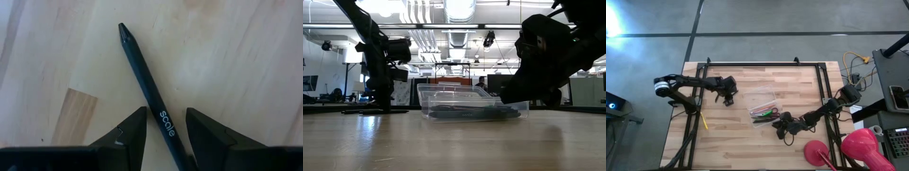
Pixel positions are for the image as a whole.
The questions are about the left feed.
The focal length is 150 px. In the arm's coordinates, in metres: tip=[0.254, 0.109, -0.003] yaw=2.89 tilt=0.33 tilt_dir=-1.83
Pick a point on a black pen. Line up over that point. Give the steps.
Black pen: pixel (149, 95)
Spot straight below the gripper: (166, 114)
Offset right in the picture ≈ -0.012 m
Offset up in the picture ≈ 0.014 m
Picture right, in the arm's axes = (cos(yaw), sin(yaw)) = (cos(2.89), sin(2.89)) = (-0.969, 0.249)
Picture up, in the arm's axes = (-sin(yaw), cos(yaw)) = (-0.249, -0.969)
Move = offset right × picture right + offset up × picture up = -0.012 × (-0.969, 0.249) + 0.014 × (-0.249, -0.969) = (0.008, -0.017) m
New position = tip + move = (0.254, 0.109) + (0.008, -0.017) = (0.262, 0.092) m
Length of the move = √(0.008² + (-0.017)²) = 0.019 m
Lined up before moving (within 0.02 m)? 0.019 < 0.02, so yes
